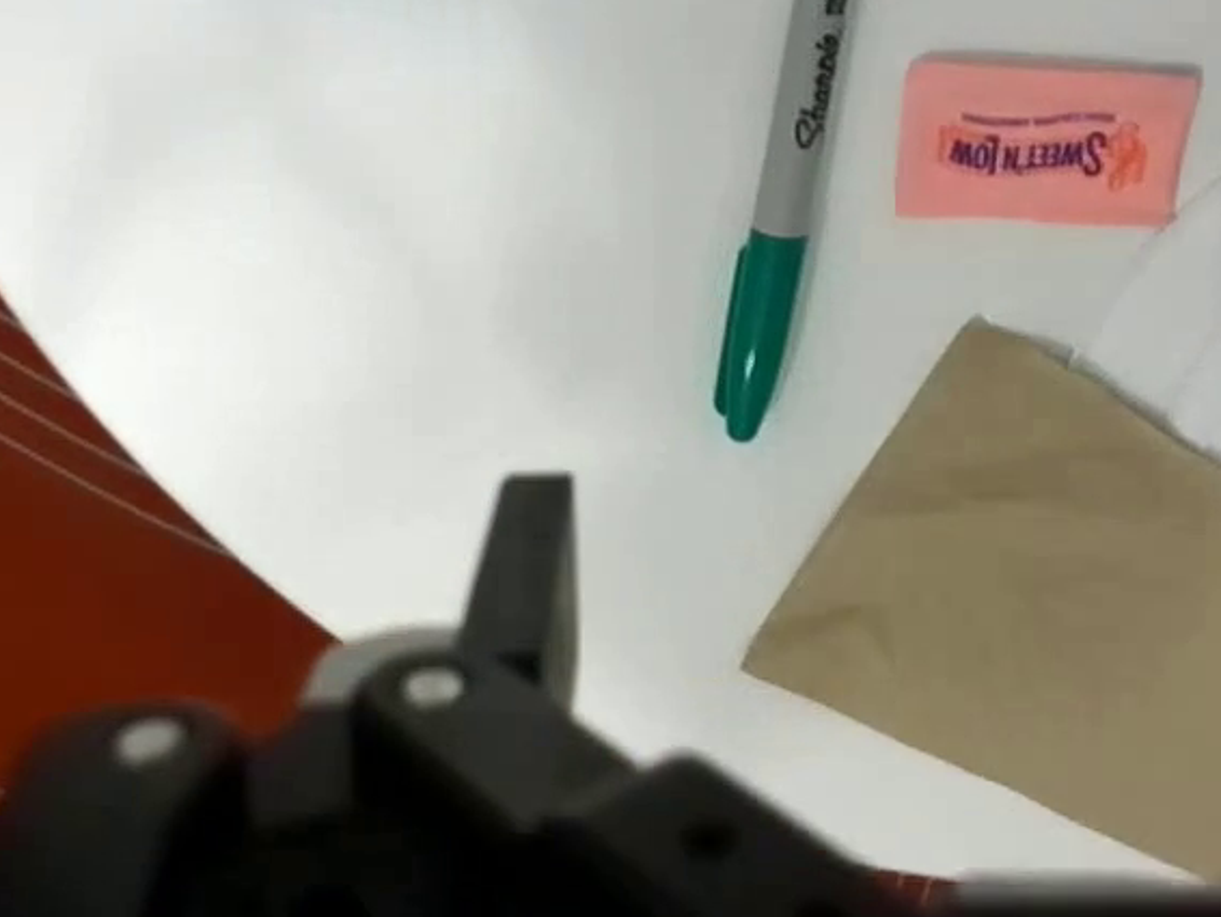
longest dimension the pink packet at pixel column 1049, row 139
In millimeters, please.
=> It comes to about 63 millimetres.
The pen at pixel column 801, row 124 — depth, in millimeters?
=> 336 millimetres.
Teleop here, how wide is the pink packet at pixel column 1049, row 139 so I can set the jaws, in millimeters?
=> I'd estimate 36 millimetres.
